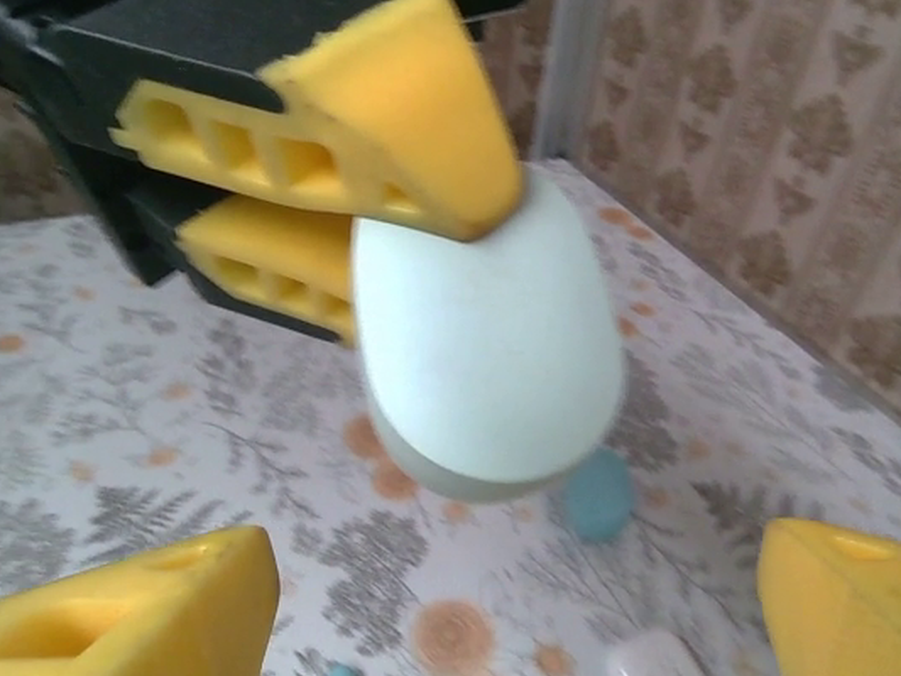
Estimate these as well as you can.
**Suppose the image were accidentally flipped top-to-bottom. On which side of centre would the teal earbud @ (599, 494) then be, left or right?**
right

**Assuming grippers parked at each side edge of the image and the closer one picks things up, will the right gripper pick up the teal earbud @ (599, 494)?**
yes

